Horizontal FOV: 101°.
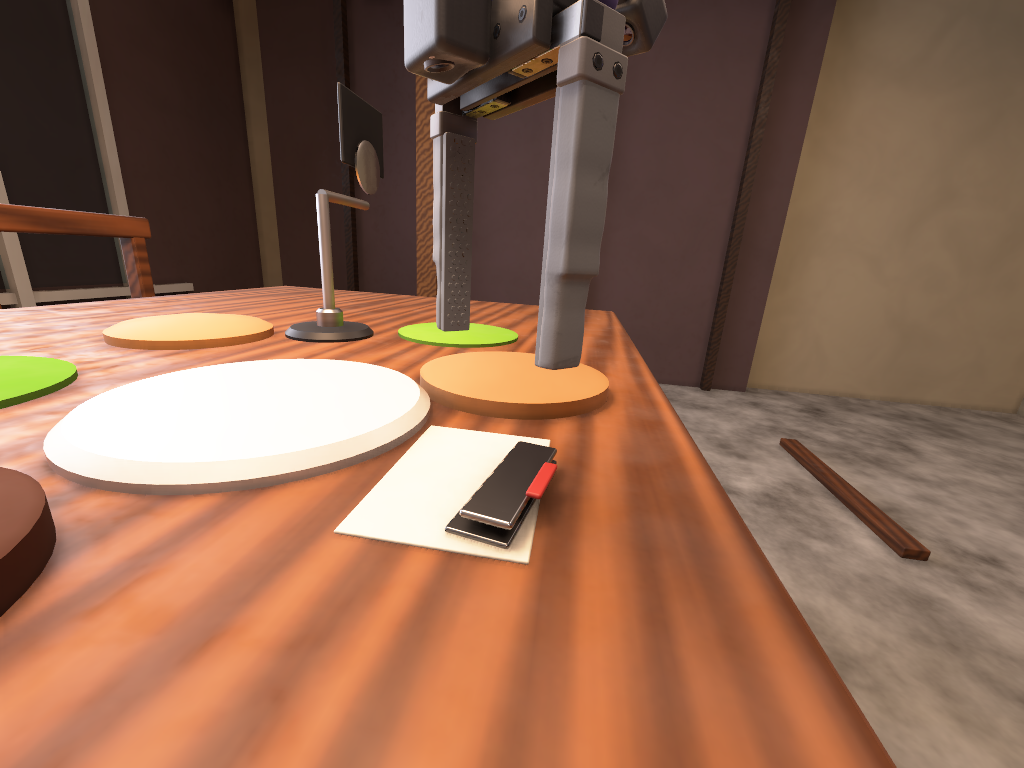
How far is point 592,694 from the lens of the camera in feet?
0.42

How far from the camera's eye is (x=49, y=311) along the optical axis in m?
0.66

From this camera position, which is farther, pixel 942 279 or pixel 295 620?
pixel 942 279

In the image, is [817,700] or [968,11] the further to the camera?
[968,11]

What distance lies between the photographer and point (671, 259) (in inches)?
117.16

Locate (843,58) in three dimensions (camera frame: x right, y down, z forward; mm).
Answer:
(2081, -2044, 2635)

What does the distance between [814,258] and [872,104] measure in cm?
95.4

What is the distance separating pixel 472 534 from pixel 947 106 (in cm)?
407.8

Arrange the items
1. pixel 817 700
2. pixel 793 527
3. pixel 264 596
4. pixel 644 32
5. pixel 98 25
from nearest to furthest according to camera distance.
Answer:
pixel 817 700
pixel 264 596
pixel 644 32
pixel 793 527
pixel 98 25

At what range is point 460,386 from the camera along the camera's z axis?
1.188 ft

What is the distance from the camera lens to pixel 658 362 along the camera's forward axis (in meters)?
3.19

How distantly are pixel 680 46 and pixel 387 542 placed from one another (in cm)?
345.9

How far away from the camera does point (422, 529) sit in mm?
196

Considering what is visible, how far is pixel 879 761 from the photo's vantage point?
11.6 cm

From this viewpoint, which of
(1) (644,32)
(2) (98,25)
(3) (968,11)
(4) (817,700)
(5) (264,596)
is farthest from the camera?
(3) (968,11)

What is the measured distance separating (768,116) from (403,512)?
3449 millimetres

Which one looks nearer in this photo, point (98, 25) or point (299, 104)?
point (98, 25)

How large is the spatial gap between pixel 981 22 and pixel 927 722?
3797 mm

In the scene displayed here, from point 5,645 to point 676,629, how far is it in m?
0.22

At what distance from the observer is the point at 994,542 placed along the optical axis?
149.0 cm

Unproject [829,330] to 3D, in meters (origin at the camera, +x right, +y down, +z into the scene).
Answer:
(2.328, -0.392, 3.077)

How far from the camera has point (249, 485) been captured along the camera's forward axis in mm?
221

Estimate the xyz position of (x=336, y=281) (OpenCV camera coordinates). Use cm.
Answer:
(-143.0, -83.5, 342.0)
